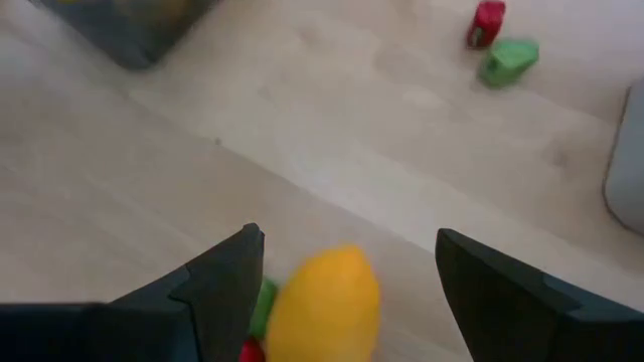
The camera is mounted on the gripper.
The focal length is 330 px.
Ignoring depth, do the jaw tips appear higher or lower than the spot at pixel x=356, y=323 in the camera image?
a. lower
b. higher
b
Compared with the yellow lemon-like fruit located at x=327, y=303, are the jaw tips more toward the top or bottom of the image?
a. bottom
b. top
b
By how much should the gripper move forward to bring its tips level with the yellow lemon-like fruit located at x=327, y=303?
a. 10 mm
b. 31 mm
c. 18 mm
b
